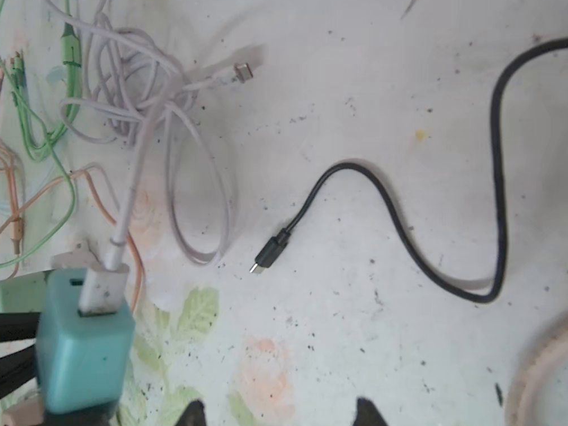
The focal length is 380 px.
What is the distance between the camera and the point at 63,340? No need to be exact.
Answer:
About 13cm.
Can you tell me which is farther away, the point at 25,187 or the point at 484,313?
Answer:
the point at 25,187
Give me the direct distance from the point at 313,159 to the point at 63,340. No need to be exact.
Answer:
About 13cm, straight-line.
